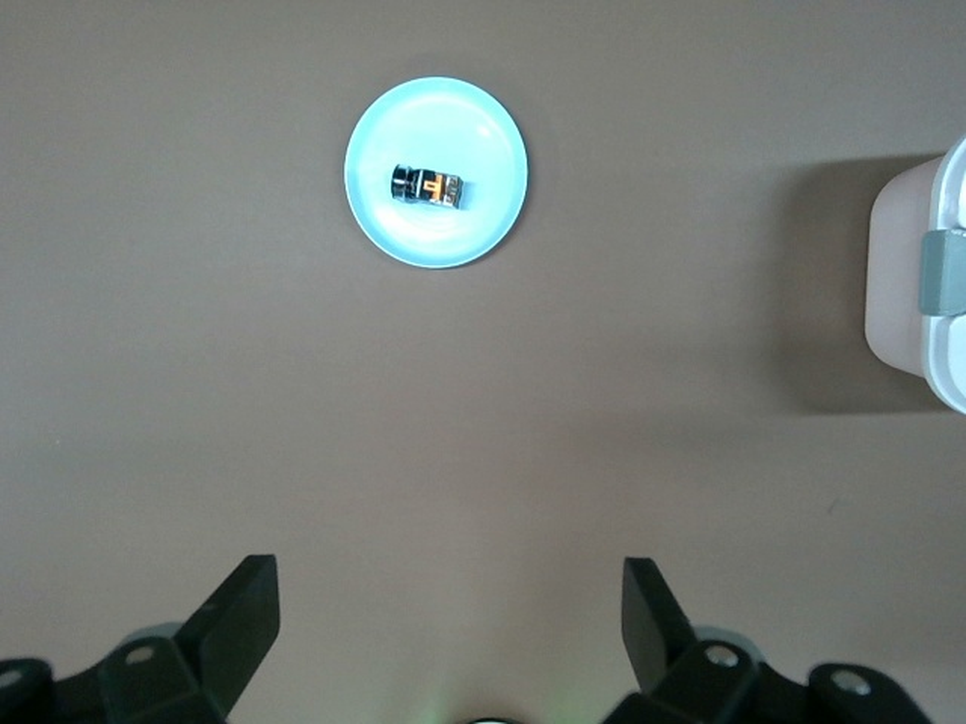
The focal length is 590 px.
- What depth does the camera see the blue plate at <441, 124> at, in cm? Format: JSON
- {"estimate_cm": 58.8}
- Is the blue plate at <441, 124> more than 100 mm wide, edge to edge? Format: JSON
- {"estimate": true}
